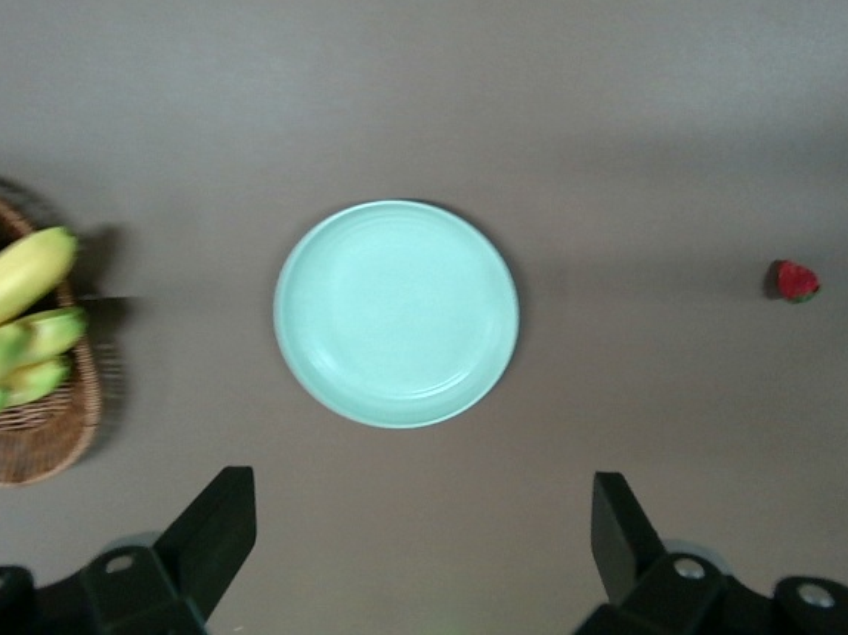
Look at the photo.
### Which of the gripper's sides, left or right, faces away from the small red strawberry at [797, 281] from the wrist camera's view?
left

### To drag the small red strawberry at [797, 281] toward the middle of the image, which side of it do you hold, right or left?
left

